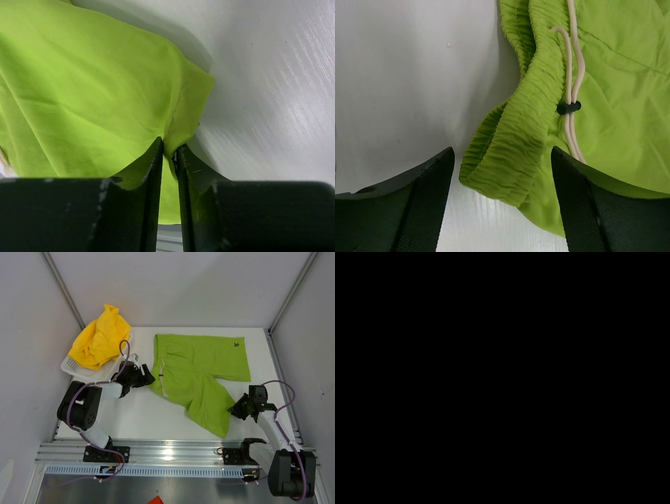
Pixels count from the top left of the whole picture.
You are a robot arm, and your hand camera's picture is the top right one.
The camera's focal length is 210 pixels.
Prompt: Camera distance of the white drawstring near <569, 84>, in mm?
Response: 158 mm

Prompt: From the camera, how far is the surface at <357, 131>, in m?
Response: 0.124 m

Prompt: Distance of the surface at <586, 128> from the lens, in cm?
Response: 18.6 cm

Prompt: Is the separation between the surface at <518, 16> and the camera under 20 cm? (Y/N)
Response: Y

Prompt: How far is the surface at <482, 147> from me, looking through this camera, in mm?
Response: 146 mm

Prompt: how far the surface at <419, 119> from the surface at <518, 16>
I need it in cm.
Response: 10.9 cm

